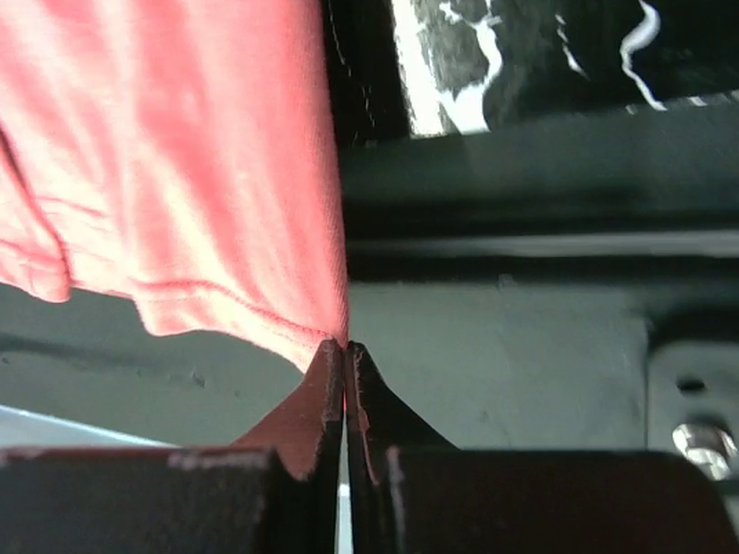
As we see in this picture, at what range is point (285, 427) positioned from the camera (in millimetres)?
88

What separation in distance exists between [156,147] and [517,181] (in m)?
0.107

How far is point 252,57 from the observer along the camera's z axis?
133 millimetres

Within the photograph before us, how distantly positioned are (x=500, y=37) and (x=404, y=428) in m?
0.083

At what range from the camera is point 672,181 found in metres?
0.121

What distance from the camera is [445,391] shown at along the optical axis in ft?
0.609

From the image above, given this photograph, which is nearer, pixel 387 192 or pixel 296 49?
pixel 296 49

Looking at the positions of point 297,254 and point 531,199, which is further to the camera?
point 297,254

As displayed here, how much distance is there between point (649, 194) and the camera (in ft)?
0.408

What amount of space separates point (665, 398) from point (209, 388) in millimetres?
187

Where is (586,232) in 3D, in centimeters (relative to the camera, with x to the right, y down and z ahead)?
(5.4, -1.1, 13.6)

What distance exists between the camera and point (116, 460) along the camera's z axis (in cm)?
3.3

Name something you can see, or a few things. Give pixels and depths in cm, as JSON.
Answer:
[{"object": "fabric", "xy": [154, 130], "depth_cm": 16.2}]

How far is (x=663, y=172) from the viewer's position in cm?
12.0

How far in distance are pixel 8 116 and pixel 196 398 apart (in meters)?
0.144

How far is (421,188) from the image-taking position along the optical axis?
0.147 metres

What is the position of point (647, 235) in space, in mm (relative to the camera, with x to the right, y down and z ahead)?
(66, -10, 130)

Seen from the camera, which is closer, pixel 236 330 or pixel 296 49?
pixel 296 49
